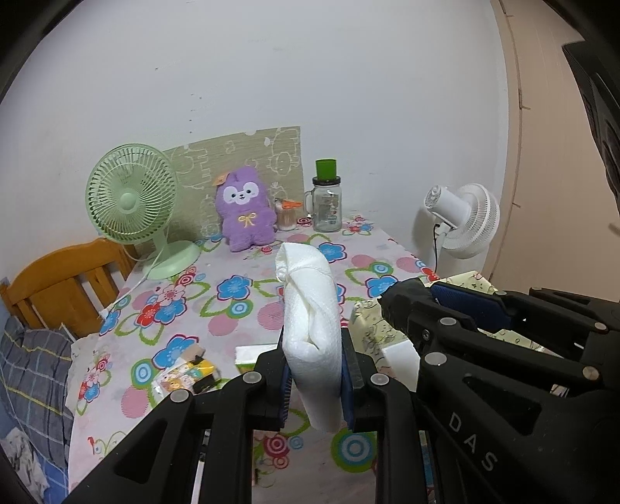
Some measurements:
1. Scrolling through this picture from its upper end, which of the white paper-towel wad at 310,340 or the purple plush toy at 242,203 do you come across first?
the purple plush toy
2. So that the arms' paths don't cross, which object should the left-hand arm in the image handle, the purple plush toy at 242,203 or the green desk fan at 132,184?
the green desk fan
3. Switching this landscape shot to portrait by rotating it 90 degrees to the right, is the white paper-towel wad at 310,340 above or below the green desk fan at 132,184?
below
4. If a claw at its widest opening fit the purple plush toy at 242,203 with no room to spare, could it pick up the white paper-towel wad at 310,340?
yes
